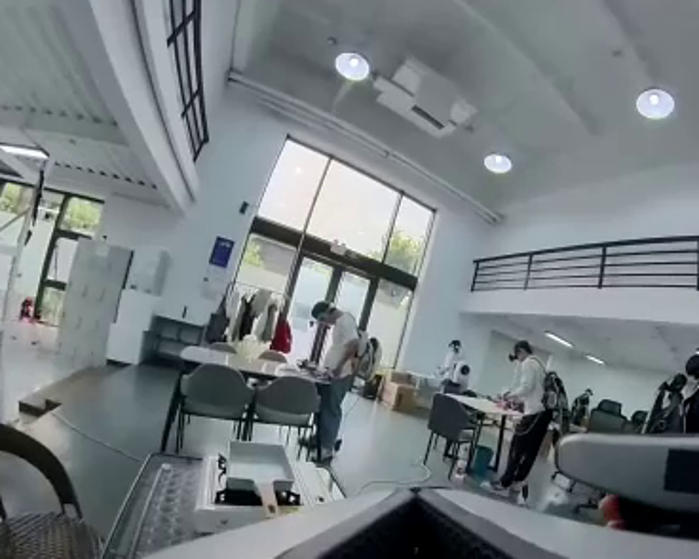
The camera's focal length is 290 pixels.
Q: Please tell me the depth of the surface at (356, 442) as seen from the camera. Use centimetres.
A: 289.7
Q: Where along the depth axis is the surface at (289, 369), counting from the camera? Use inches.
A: 95.2
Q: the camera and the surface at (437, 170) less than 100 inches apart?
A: nope
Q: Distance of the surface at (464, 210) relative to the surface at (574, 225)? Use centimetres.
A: 265.6
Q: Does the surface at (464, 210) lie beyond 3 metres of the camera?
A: yep
